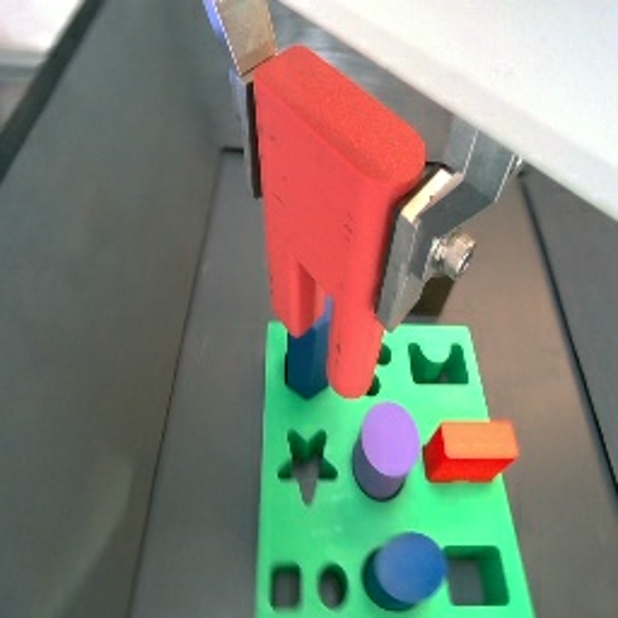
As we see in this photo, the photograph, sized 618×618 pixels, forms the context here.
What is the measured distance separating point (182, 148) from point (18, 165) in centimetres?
22.0

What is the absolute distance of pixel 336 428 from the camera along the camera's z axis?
0.373 meters

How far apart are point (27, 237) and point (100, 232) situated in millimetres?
70

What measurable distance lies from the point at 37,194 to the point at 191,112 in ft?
0.888

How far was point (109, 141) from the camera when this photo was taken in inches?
17.49

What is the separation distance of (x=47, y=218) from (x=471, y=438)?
0.424 m

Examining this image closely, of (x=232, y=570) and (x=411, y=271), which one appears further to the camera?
(x=232, y=570)

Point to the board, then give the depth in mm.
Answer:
[336,544], 328 mm

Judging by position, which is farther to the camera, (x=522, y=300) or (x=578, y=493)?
(x=522, y=300)

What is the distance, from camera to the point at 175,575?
357 mm

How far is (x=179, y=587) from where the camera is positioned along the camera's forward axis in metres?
0.353

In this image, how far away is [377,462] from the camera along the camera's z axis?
12.23 inches

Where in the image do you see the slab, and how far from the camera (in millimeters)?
[327,230], 141 millimeters

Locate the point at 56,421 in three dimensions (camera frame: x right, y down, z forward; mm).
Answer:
(-216, 73, 330)

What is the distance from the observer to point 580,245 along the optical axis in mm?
514

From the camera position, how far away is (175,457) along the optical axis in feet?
1.332

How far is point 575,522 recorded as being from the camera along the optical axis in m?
0.390

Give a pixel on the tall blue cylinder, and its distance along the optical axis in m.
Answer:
(409, 570), 0.277 m

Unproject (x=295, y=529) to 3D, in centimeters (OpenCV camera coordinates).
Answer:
(-0.5, 14.5, 33.3)

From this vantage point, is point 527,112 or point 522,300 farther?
point 522,300
